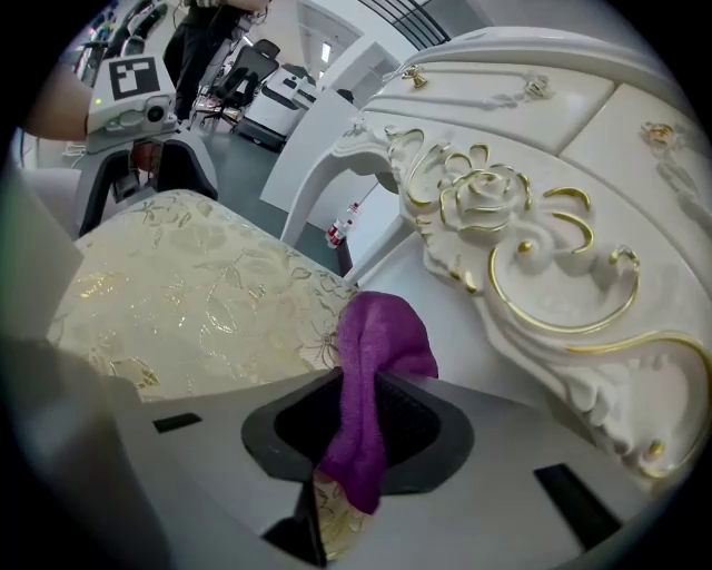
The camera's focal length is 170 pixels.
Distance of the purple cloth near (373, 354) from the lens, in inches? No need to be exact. 4 inches
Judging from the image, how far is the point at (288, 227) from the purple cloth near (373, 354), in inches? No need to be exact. 20 inches
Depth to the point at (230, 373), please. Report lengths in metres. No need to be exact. 0.07 metres
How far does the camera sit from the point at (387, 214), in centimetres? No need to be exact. 82 centimetres
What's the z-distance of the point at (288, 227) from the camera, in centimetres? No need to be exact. 49 centimetres
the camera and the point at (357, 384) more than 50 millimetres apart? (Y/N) Y
